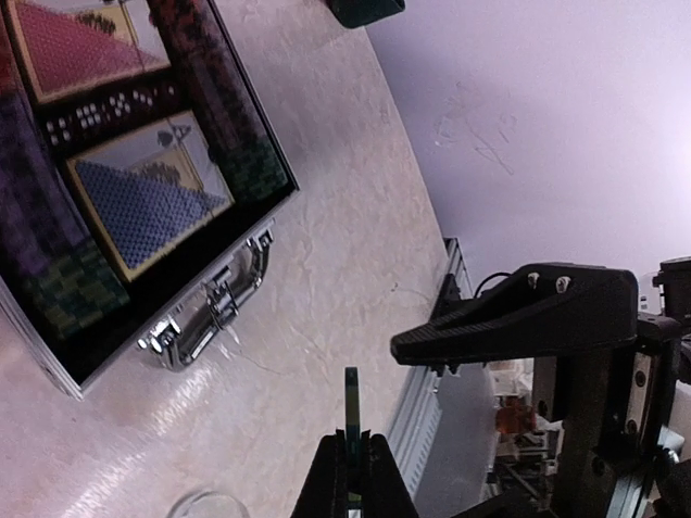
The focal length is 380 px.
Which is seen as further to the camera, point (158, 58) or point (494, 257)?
point (494, 257)

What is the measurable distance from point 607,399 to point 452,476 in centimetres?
55.8

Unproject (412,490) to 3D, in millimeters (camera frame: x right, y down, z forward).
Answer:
(85, 294, 423)

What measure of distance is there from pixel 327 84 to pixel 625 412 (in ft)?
1.36

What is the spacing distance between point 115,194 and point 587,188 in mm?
704

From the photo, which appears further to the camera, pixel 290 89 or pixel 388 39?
pixel 388 39

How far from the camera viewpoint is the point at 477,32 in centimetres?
53.9

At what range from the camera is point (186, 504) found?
0.591 feet

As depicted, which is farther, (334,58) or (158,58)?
(334,58)

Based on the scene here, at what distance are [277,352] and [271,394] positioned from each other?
0.105 ft

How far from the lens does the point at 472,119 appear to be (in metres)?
0.62

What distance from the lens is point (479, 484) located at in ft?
2.32

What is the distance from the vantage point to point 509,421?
0.89 meters

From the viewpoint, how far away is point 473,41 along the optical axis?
0.55 m

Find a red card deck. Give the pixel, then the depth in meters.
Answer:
[79, 48], 0.141 meters

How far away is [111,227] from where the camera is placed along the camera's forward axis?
155 millimetres

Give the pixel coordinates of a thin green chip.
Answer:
(350,395)

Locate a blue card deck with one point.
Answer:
(145, 200)

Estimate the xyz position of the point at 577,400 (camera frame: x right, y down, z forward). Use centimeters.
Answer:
(9.1, 5.5, 12.5)

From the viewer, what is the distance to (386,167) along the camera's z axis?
1.671 feet
